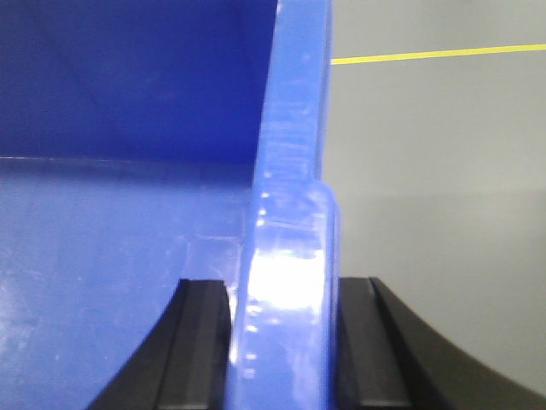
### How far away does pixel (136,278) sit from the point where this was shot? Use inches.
10.9 in

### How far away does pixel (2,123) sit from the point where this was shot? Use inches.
10.9 in

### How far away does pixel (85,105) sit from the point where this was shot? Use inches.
10.7 in

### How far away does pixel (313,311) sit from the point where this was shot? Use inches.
3.4 in

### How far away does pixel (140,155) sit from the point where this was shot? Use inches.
12.5 in

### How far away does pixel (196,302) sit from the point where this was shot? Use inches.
3.8 in

